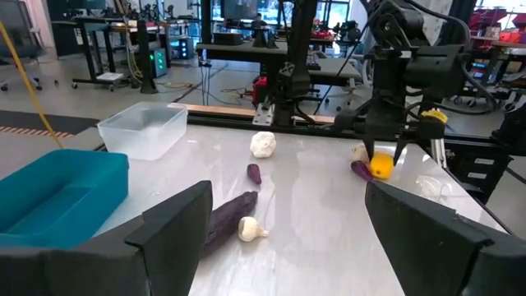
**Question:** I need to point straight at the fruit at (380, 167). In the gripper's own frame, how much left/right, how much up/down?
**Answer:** right: 21 cm / down: 15 cm

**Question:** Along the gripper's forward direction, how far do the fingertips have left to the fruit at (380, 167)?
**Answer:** 37 cm

